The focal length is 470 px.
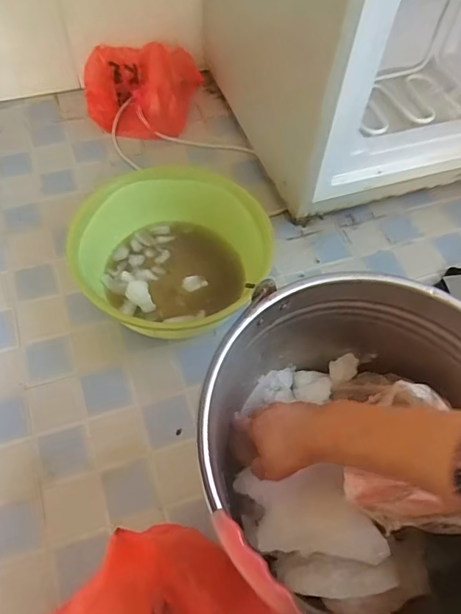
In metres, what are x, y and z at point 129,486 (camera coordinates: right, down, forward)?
(-0.138, 0.245, 0.638)

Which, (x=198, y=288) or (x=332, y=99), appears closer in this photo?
(x=332, y=99)

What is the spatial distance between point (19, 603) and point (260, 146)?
104.7cm

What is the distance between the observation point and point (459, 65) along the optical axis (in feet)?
2.94

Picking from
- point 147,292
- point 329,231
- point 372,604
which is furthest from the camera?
point 329,231

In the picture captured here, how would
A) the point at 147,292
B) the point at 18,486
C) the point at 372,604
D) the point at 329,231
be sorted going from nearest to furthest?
the point at 372,604
the point at 18,486
the point at 147,292
the point at 329,231

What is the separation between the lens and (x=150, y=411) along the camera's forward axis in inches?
27.21

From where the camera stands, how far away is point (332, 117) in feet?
2.22

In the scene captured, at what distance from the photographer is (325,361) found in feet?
1.96

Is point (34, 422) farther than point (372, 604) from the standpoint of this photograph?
Yes

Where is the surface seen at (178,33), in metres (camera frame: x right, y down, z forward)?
(-0.114, -0.600, 1.025)

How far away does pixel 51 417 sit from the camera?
668 millimetres

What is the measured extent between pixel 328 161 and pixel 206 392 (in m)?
0.48

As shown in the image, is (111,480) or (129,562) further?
(111,480)

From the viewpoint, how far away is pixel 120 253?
794 mm

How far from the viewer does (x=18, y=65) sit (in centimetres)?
100.9

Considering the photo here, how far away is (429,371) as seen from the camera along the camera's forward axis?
0.54 meters

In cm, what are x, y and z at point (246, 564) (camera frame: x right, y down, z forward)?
(1.1, 18.3, 33.3)

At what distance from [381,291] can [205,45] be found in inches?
32.39

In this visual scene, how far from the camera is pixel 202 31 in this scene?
1.03 metres

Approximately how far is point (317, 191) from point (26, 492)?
2.041 feet

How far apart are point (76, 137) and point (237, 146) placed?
1.060 ft

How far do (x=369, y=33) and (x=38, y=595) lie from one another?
0.78 meters
